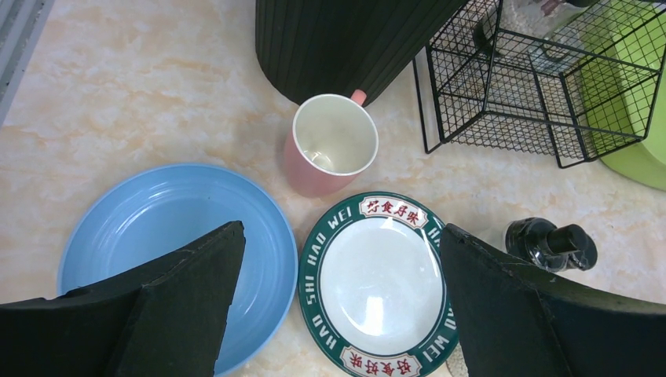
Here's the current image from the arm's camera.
The distance from the camera to the spot at pixel <587, 177> is 544 millimeters.
The estimated distance from the spot at pixel <338, 251> to the spot at pixel <336, 50> is 207 millimeters.
The real-world distance between the spot at pixel <587, 177> and the spot at pixel <242, 49> is approximately 559 millimeters.
